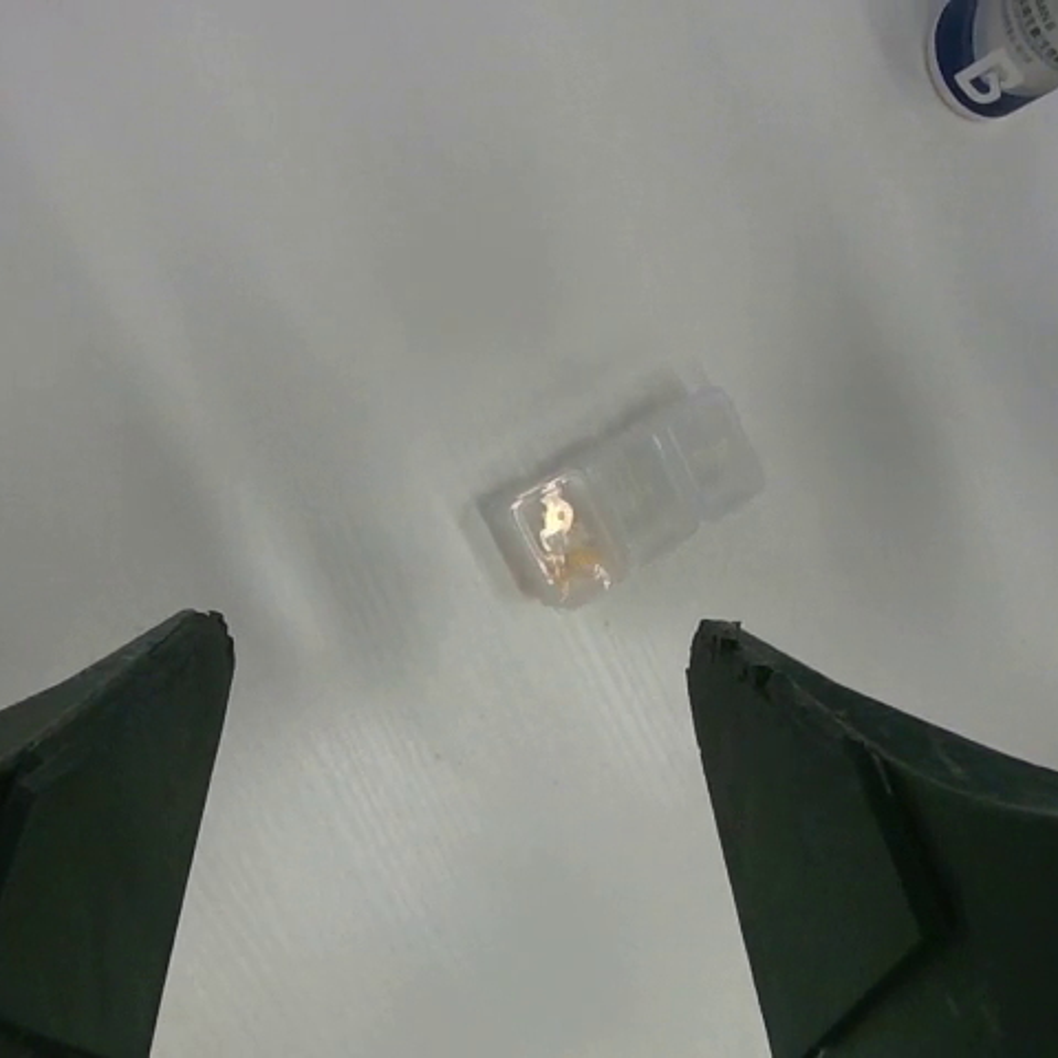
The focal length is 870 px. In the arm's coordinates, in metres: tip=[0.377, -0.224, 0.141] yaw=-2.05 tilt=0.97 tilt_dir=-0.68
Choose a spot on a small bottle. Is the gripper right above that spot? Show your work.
Small bottle: at (997, 54)
Going straight down, the gripper lands at: (350, 618)
Error right in the picture ≈ 0.227 m
Error up in the picture ≈ 0.201 m
Picture right, in the arm's axes = (cos(yaw), sin(yaw)) = (cos(-2.05), sin(-2.05)) = (-0.461, -0.887)
Picture up, in the arm's axes = (-sin(yaw), cos(yaw)) = (0.887, -0.461)
Move = error right × picture right + error up × picture up = 0.227 × (-0.461, -0.887) + 0.201 × (0.887, -0.461) = (0.074, -0.294) m
Goal = tip + move = (0.377, -0.224) + (0.074, -0.294) = (0.451, -0.518) m
Length of the move = √(0.074² + (-0.294)²) = 0.303 m
Lined up (within 0.02 m)? 0.303 ≥ 0.02, so no
